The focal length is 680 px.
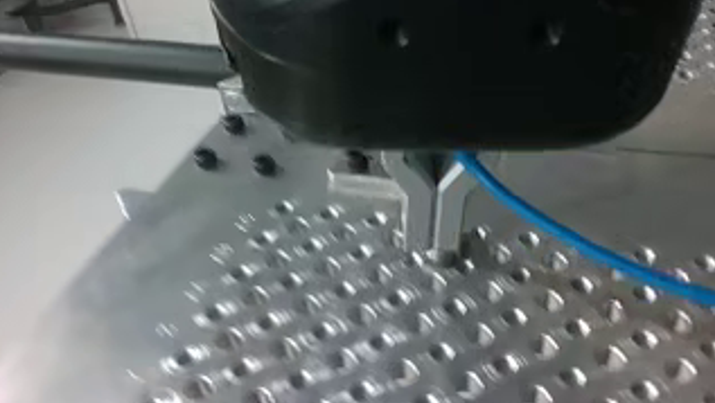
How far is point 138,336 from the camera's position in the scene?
0.780 ft

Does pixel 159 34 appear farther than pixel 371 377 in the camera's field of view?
Yes

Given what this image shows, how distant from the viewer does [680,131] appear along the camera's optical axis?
11.91 inches

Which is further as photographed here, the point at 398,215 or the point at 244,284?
the point at 398,215

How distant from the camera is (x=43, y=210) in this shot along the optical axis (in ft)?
4.947

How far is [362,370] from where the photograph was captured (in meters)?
0.217

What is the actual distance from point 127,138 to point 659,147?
61.33 inches

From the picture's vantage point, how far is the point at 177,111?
1.762 metres

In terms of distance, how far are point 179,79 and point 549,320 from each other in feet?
1.118

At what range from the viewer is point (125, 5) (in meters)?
1.854

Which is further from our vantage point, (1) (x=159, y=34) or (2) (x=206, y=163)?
(1) (x=159, y=34)

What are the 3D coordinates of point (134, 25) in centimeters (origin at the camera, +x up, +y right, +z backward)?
(48.1, -60.9, -189.2)

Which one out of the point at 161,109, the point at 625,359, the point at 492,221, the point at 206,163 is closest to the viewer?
the point at 625,359

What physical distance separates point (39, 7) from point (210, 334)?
2190 mm

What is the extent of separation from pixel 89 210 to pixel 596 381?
143.8 centimetres

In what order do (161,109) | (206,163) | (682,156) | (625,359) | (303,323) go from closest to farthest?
1. (625,359)
2. (303,323)
3. (682,156)
4. (206,163)
5. (161,109)

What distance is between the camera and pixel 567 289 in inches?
9.24

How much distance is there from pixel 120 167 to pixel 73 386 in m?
1.450

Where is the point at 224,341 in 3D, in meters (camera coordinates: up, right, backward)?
(-0.047, -0.044, -0.232)

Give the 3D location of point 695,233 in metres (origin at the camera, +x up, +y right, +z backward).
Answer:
(-0.012, 0.125, -0.250)

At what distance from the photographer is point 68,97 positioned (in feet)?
6.151

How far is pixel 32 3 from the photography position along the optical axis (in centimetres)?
211.3
